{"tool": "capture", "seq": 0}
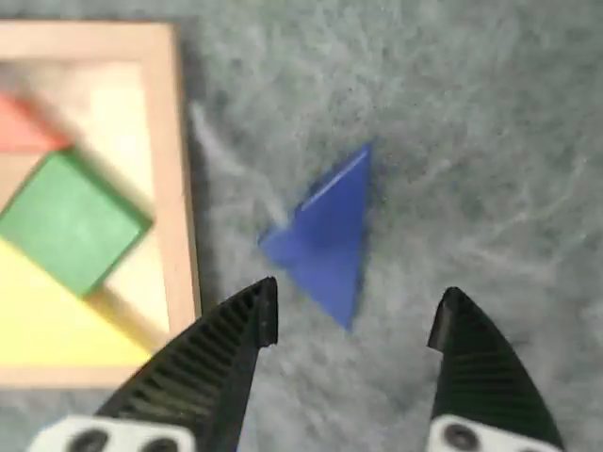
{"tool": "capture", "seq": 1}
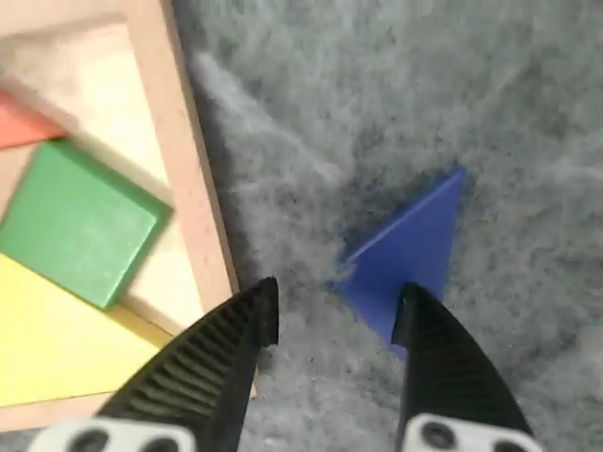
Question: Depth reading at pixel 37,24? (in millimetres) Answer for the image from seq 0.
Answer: Around 123 millimeters.

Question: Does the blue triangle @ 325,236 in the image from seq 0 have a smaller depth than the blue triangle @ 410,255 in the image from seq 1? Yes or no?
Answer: No.

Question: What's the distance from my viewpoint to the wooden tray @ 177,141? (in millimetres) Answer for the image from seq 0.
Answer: Around 132 millimeters.

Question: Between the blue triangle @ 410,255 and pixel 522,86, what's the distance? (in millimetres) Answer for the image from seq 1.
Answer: Around 55 millimeters.

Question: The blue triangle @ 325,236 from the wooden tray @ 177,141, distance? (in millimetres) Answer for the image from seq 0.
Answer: Around 57 millimeters.

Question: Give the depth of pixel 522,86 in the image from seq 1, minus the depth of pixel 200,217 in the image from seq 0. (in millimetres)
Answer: -35 millimeters.

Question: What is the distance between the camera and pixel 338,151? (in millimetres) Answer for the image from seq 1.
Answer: Around 122 millimeters.

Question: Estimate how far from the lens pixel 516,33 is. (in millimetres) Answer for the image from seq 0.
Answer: Around 132 millimeters.

